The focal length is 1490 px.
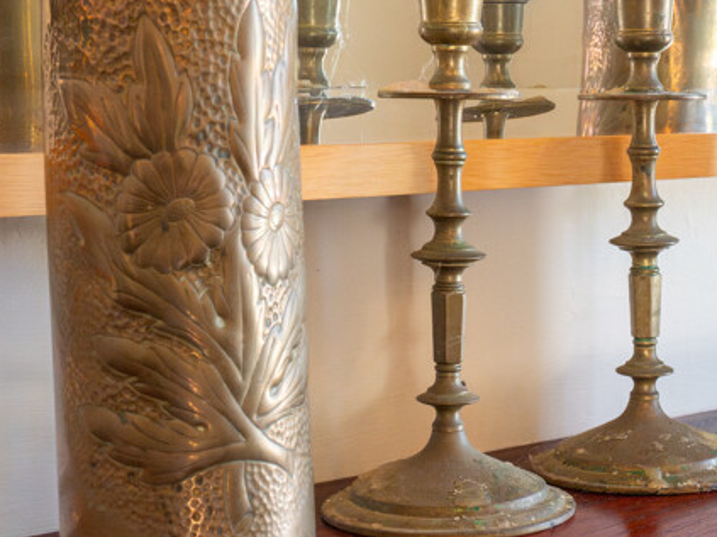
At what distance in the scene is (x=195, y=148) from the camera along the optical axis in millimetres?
614

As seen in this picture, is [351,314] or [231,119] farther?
[351,314]

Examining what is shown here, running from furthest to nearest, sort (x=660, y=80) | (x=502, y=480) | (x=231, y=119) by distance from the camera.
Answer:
(x=660, y=80) → (x=502, y=480) → (x=231, y=119)

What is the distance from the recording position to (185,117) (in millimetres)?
612

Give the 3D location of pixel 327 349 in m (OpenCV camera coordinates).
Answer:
(-0.02, 0.05, 0.87)

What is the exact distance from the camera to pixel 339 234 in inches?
33.7

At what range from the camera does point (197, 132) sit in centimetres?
61

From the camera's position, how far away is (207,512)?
0.63 metres

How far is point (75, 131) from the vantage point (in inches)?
24.5

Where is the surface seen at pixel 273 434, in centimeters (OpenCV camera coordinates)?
(-4, 7, 65)

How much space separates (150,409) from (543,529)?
0.25m

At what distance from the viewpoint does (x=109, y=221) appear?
62cm

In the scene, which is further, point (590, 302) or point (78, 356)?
point (590, 302)

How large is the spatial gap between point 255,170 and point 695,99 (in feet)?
1.29

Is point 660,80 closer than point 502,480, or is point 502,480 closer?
point 502,480

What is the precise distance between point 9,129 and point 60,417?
150 millimetres

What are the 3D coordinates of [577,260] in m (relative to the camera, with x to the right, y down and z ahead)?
(0.14, -0.01, 0.97)

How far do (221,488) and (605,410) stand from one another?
0.43 m

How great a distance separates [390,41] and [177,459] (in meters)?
0.30

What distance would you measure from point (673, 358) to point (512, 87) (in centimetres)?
26

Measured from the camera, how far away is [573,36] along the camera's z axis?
0.91 metres

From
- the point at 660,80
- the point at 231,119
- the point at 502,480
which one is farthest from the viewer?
the point at 660,80

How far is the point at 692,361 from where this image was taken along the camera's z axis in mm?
1051
